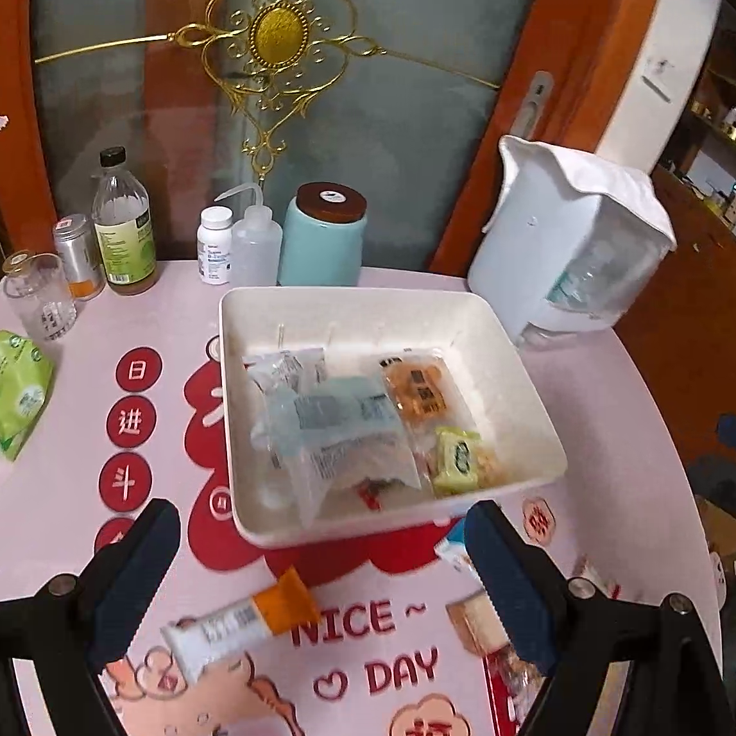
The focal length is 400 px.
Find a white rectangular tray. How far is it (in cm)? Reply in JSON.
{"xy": [372, 301], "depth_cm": 42.2}
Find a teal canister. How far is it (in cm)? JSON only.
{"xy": [324, 233], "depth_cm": 42.1}
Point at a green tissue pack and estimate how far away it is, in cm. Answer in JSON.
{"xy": [0, 394], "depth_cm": 31.7}
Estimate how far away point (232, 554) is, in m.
0.320
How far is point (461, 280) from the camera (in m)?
0.599
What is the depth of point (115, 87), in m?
0.312
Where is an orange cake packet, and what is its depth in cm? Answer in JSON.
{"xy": [417, 391], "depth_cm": 40.2}
